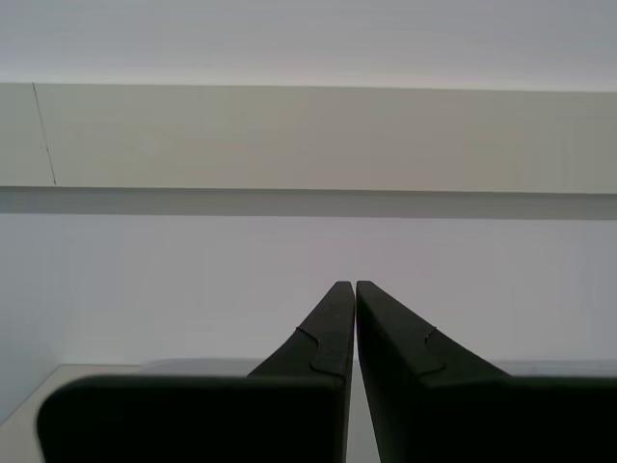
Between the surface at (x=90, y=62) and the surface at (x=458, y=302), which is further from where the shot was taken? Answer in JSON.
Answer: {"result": "surface at (x=458, y=302)"}
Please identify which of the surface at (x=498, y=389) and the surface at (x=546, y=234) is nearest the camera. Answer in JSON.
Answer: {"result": "surface at (x=498, y=389)"}
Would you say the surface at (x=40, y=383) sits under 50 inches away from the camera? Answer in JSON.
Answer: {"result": true}
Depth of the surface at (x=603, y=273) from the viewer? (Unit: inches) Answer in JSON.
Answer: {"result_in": 21.4}
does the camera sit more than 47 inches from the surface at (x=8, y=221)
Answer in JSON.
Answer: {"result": false}
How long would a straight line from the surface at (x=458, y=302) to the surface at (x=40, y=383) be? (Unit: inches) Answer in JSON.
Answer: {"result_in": 25.3}
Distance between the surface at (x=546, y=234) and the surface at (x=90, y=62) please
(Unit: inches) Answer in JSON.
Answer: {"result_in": 24.6}
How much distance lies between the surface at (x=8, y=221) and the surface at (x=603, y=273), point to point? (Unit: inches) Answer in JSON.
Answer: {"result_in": 33.0}
